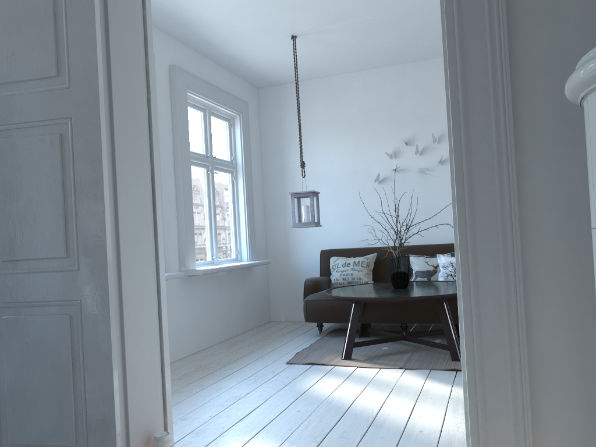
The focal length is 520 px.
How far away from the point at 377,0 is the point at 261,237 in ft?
9.67

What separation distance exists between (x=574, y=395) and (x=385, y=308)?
3.21 m

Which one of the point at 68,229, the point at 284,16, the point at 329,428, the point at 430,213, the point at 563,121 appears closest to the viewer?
the point at 563,121

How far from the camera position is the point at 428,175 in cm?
553

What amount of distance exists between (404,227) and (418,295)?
6.27 ft

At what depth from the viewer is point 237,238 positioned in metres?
5.61

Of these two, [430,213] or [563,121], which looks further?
[430,213]

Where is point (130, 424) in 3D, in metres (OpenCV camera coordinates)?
(-0.67, 0.76, 2.06)

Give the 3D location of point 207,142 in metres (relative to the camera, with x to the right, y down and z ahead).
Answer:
(-0.90, -0.90, 5.14)

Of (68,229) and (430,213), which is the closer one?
(68,229)

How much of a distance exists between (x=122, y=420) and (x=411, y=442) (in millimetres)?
1278

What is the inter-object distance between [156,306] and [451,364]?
2.32m

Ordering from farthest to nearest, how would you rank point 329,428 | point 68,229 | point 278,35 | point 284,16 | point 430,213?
point 430,213
point 278,35
point 284,16
point 329,428
point 68,229

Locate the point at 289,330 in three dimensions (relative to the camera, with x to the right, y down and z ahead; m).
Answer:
(-0.09, 1.04, 5.47)

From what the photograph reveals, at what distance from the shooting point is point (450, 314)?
12.7 feet

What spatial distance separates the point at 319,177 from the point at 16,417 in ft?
14.3

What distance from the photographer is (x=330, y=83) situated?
19.4 ft

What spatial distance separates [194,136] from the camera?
4.97 m

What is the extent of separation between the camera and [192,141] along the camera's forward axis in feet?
16.2

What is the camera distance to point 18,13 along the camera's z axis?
2.07m

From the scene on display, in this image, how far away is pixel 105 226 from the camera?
1995mm

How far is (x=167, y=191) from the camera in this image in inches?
172

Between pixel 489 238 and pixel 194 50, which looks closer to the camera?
pixel 489 238
